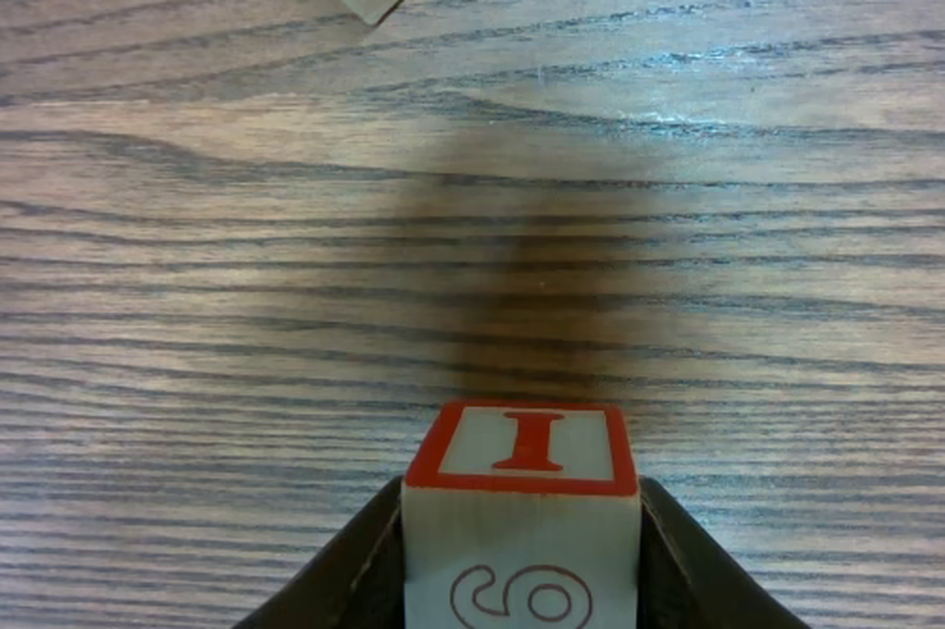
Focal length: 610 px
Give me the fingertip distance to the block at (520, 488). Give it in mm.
19 millimeters
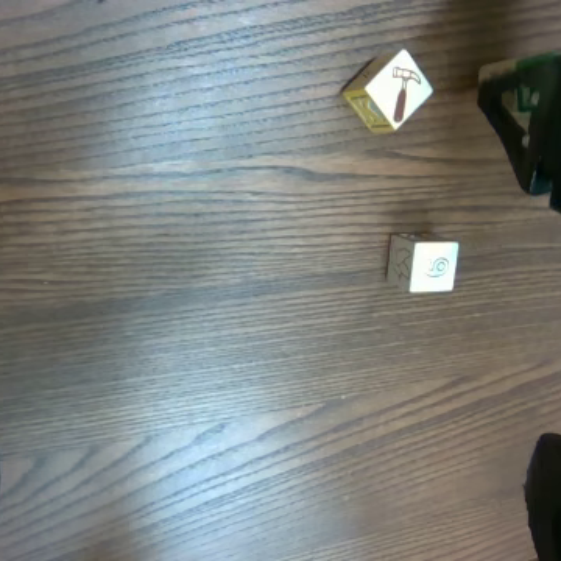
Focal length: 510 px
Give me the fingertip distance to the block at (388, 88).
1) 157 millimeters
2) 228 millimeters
2) 228 millimeters
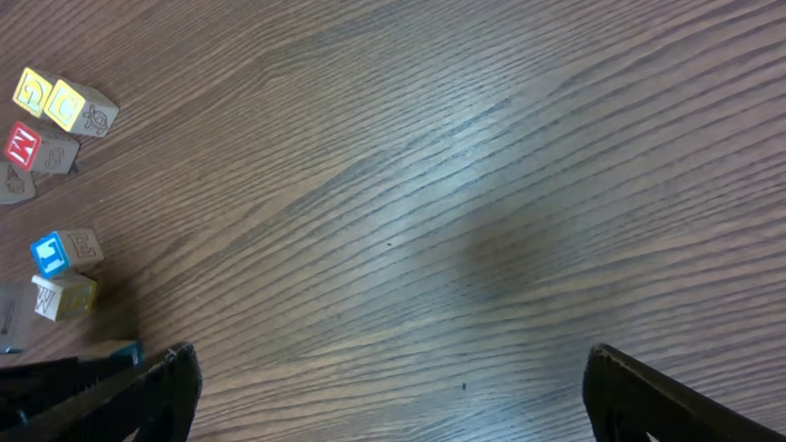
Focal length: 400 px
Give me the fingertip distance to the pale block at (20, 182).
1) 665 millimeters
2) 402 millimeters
2) 402 millimeters
